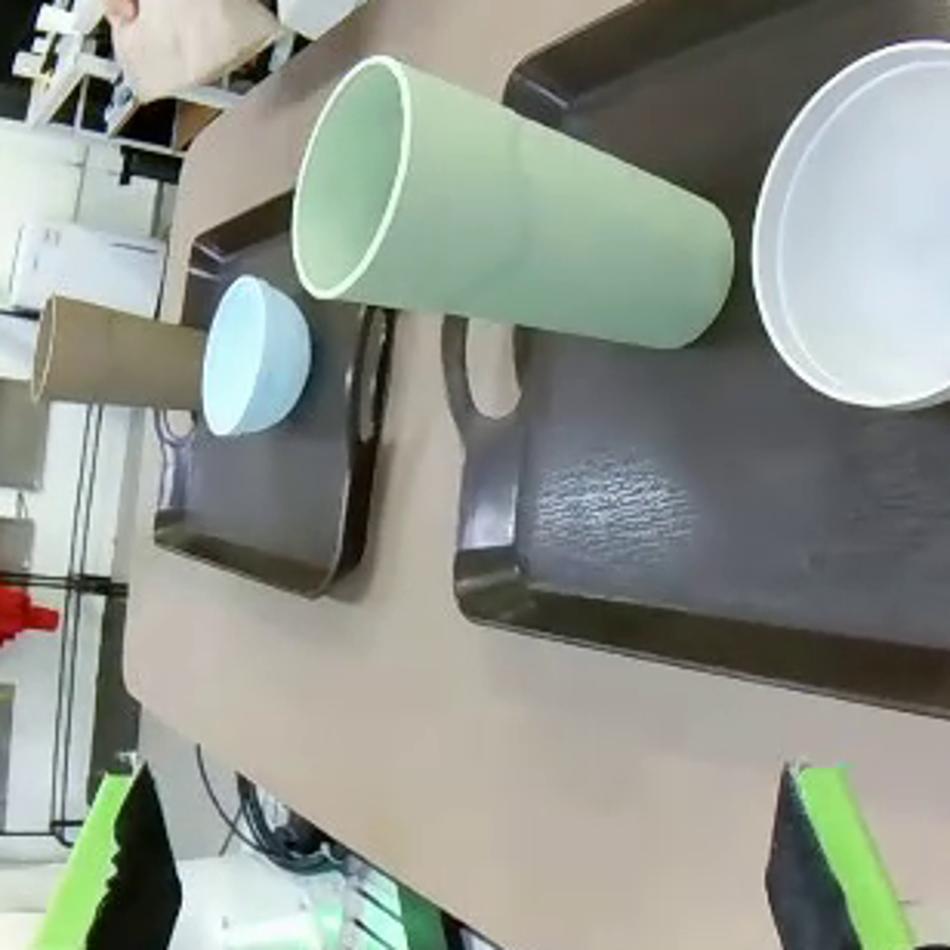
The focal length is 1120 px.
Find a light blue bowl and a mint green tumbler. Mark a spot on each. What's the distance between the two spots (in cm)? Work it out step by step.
Light blue bowl: at (260, 334), depth ≈ 72.4 cm
Mint green tumbler: at (445, 202), depth ≈ 35.1 cm
Offset across the image ≈ 12.6 cm
Depth offset = 72.4 - 35.1 = 37.3 cm
Total distance = sqrt(offset across the image^2 + depth offset^2) = sqrt(12.6^2 + 37.3^2) = 39.4 cm
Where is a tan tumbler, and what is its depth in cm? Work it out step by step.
Position in the image: (103, 356)
Opposite edges: (114, 401), (123, 312)
Size in the image = sqrt((123 - 114)^2 + (401 - 312)^2) = 89 px
True size ≈ 7.1 cm
Depth = focal length * true size / size in the image = 1120 * 7.1 / 89 = 89.3 cm
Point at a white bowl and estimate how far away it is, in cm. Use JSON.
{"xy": [917, 208], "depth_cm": 35.1}
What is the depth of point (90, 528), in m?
4.512
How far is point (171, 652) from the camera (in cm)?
100.0
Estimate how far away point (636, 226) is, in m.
0.399
